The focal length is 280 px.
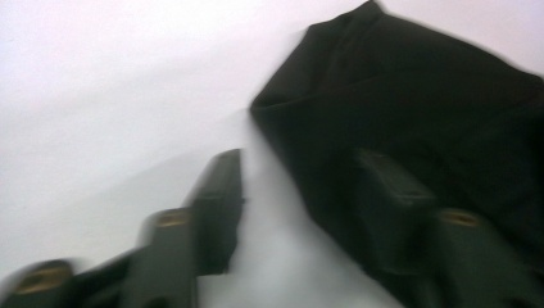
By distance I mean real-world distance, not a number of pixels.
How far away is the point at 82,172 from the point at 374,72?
0.162 meters

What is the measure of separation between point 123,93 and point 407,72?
0.163 meters

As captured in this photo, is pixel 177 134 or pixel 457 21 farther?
pixel 457 21

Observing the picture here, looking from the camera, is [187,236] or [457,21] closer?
[187,236]

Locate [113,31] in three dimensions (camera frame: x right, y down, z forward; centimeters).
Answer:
(-8.5, -6.6, 14.8)

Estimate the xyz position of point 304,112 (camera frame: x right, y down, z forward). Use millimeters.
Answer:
(16, -21, 139)

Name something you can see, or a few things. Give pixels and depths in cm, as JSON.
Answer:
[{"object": "black cloth", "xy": [417, 96], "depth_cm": 16.7}]

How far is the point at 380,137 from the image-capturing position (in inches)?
5.72

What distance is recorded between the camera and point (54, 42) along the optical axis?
13.7 centimetres

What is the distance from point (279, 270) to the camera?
111mm

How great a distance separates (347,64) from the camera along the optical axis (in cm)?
17.1

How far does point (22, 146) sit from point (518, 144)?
251 mm

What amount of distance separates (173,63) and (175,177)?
0.215 ft

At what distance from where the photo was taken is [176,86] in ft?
0.462

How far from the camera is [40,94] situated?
12.3 centimetres

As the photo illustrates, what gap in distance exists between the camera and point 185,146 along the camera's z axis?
0.127 meters

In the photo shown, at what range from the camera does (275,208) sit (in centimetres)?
12.0

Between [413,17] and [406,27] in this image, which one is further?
[413,17]
